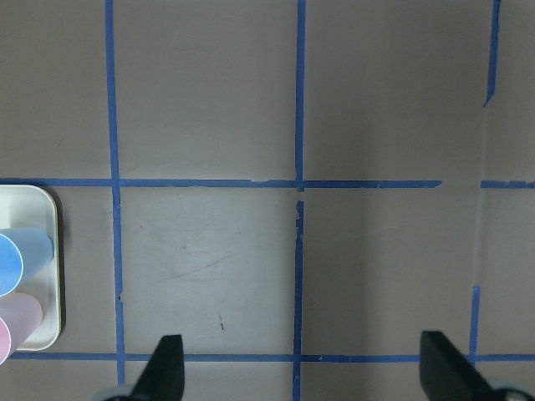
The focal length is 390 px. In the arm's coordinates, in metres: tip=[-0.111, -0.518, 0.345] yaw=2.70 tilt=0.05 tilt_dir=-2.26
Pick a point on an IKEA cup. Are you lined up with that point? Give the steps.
IKEA cup: at (27, 248)
Going straight down, the gripper lands at: (278, 229)
Gap right in the picture ≈ -0.292 m
Gap up in the picture ≈ -0.007 m
Picture right, in the arm's axes = (cos(yaw), sin(yaw)) = (cos(2.70), sin(2.70)) = (-0.904, 0.427)
Picture up, in the arm's axes = (-sin(yaw), cos(yaw)) = (-0.427, -0.904)
Move = gap right × picture right + gap up × picture up = -0.292 × (-0.904, 0.427) + (-0.007) × (-0.427, -0.904) = (0.267, -0.118) m
New position = tip + move = (-0.111, -0.518) + (0.267, -0.118) = (0.156, -0.636) m
Distance to move = √(0.267² + (-0.118)²) = 0.292 m
Lined up (within 0.02 m)? 0.292 ≥ 0.02, so no
